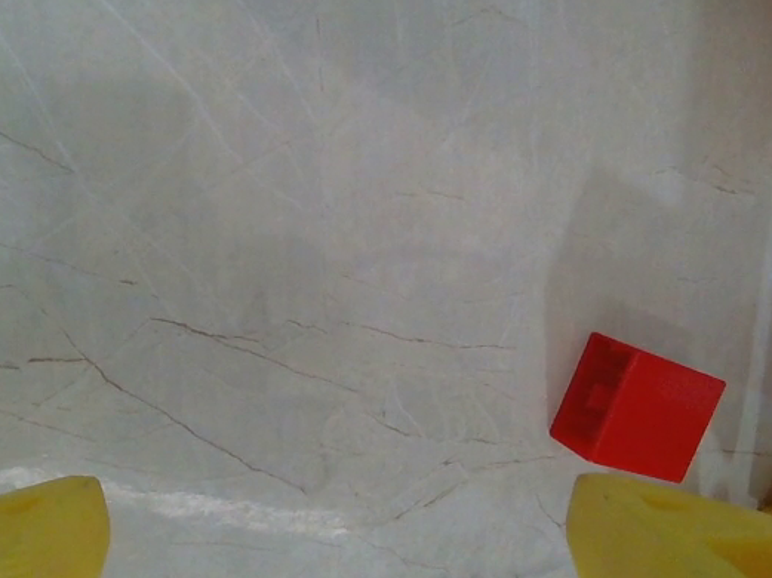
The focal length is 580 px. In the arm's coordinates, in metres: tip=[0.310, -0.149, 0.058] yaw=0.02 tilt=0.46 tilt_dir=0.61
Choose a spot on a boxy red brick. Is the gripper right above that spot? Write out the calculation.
Boxy red brick: pixel (633, 408)
Spot straight below the gripper: (265, 411)
Error right in the picture ≈ 0.092 m
Error up in the picture ≈ -0.008 m
Picture right, in the arm's axes = (cos(yaw), sin(yaw)) = (cos(0.02), sin(0.02)) = (1.000, 0.020)
Picture up, in the arm's axes = (-sin(yaw), cos(yaw)) = (-0.020, 1.000)
Move = error right × picture right + error up × picture up = 0.092 × (1.000, 0.020) + (-0.008) × (-0.020, 1.000) = (0.092, -0.006) m
Goal = tip + move = (0.310, -0.149) + (0.092, -0.006) = (0.402, -0.155) m
Distance to move = √(0.092² + (-0.006)²) = 0.092 m
Lined up (within 0.02 m)? 0.092 ≥ 0.02, so no
